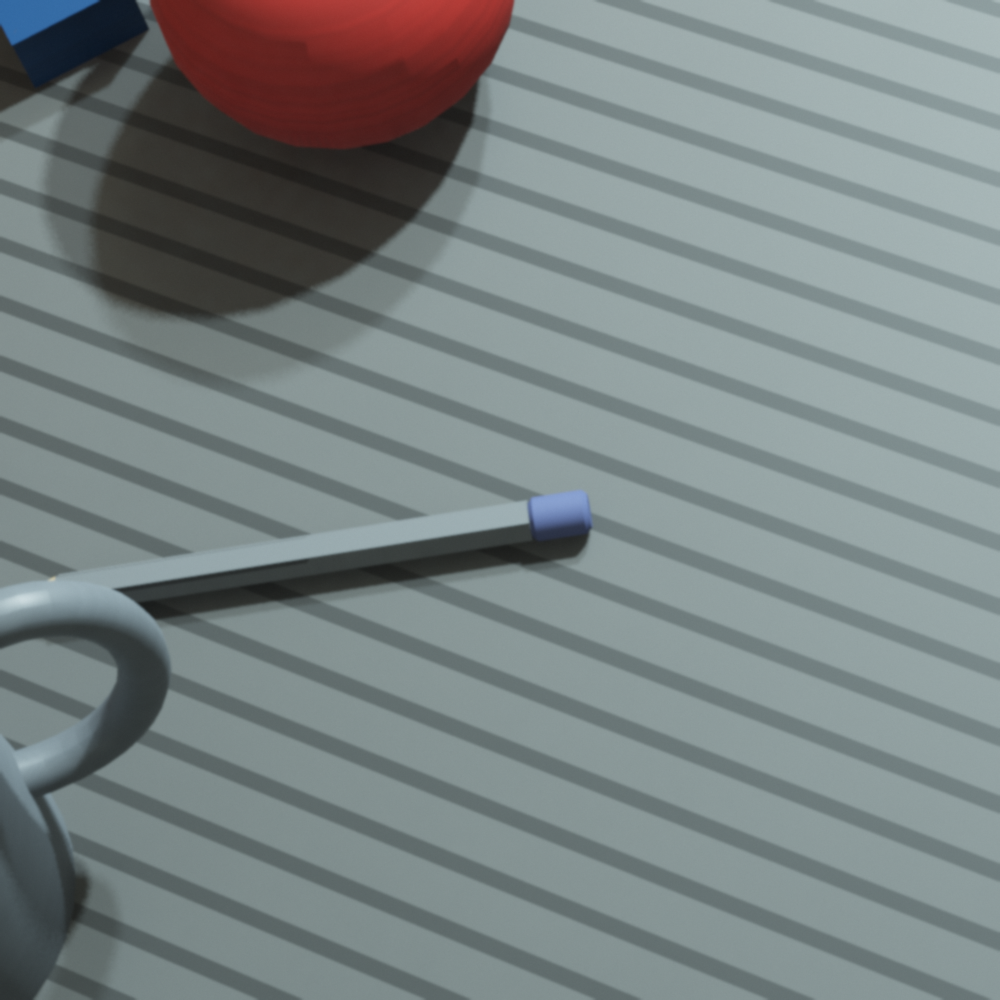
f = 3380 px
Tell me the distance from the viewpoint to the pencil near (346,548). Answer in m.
About 0.670 metres.
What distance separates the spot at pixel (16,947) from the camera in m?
About 0.633 metres.
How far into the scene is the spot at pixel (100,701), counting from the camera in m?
About 0.674 metres.
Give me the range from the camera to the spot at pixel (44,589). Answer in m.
About 0.582 metres.
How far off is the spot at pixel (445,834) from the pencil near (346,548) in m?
About 0.061 metres.
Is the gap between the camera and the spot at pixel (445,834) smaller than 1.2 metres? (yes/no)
Yes.
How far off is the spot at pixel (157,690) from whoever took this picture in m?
About 0.622 metres.
